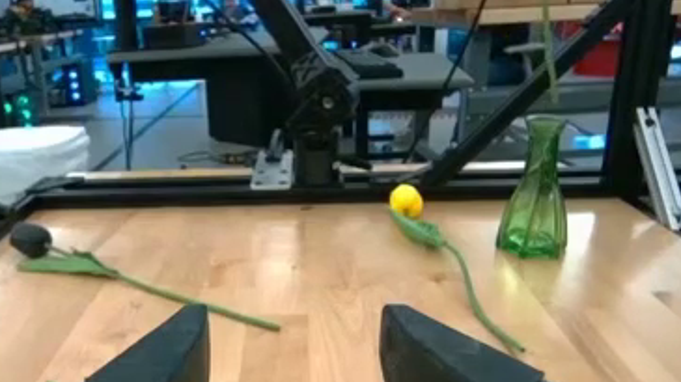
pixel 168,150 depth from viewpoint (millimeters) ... 4010
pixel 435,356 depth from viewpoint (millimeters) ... 88
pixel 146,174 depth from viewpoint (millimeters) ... 858
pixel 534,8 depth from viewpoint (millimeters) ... 2547
